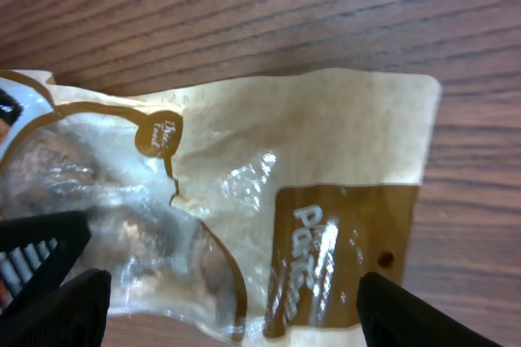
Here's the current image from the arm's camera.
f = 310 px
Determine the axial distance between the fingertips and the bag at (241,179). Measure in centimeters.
5.7cm

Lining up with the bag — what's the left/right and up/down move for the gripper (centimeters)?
0.3cm to the right and 0.9cm up

